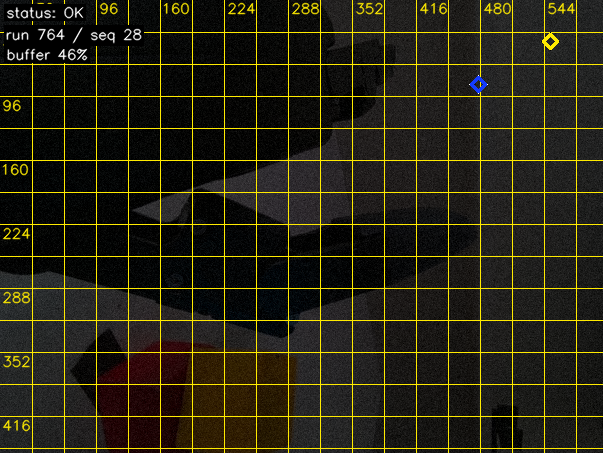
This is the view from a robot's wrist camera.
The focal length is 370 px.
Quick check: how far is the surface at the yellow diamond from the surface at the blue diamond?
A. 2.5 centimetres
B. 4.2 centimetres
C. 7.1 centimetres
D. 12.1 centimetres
D
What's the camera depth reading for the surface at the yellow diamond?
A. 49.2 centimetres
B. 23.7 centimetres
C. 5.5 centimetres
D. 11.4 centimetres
A
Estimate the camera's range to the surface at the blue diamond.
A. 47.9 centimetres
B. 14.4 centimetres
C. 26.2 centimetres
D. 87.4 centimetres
A
